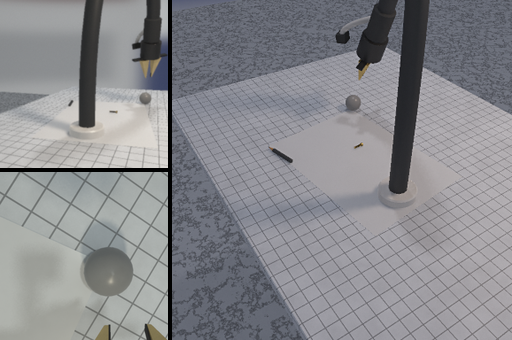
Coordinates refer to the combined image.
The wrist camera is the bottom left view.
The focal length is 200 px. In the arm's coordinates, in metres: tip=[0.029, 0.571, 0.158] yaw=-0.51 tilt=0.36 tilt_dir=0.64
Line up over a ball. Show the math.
Ball: pixel (108, 271)
Spot straight below the gripper: (105, 296)
Gap right in the image ≈ 0.000 m
Gap up in the image ≈ 0.025 m
Image right, in the arm's axes = (cos(yaw), sin(yaw)) = (cos(-0.51), sin(-0.51)) = (0.873, -0.488)
Image up, in the arm's axes = (-sin(yaw), cos(yaw)) = (0.488, 0.873)
Move = gap right × image right + gap up × image up = 0.000 × (0.873, -0.488) + 0.025 × (0.488, 0.873) = (0.012, 0.022) m
New position = tip + move = (0.029, 0.571) + (0.012, 0.022) = (0.041, 0.593) m
Distance to move = √(0.012² + 0.022²) = 0.025 m
Lined up before the move (within 0.02 m)? 0.025 ≥ 0.02, so no
